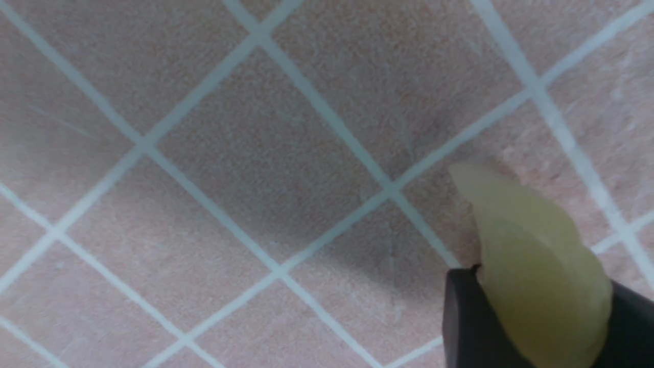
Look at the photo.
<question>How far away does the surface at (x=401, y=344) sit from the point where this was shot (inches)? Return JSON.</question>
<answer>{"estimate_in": 5.7}</answer>
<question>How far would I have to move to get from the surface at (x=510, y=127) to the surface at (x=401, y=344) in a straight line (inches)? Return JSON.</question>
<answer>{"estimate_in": 2.9}</answer>
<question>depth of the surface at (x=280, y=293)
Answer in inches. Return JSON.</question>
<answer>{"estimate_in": 5.5}</answer>
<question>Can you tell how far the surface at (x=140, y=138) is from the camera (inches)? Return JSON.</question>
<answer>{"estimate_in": 4.7}</answer>
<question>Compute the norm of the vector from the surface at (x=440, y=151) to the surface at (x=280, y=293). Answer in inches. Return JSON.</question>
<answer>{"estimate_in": 2.5}</answer>
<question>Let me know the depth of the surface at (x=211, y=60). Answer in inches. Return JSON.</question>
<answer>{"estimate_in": 4.4}</answer>
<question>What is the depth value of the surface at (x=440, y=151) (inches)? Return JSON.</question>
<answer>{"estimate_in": 4.7}</answer>
